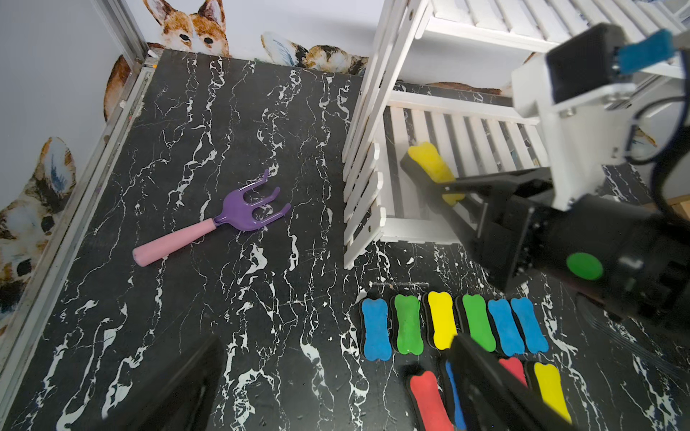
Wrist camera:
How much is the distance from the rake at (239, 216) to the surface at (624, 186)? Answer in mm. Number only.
823
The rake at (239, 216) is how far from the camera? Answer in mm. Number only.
365
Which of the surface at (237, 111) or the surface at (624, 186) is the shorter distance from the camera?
surface at (237, 111)
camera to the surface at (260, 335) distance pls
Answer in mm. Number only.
315
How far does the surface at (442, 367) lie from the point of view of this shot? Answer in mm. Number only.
325
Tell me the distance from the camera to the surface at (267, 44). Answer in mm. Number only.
522
